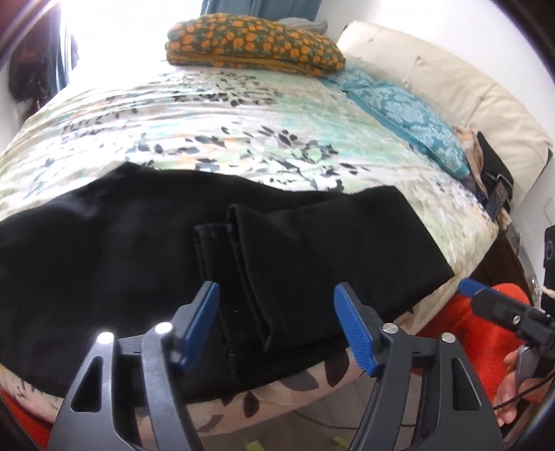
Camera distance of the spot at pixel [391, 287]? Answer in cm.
Roughly 18.6 cm.
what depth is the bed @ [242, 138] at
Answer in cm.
Approximately 36.6 cm.
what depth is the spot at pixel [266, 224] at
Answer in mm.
That's 185 mm.
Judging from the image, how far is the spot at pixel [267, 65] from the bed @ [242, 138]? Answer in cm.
roughly 84.2 cm
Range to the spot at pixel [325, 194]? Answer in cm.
About 26.7 cm from the camera.
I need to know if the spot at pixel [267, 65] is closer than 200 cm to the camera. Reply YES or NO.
YES
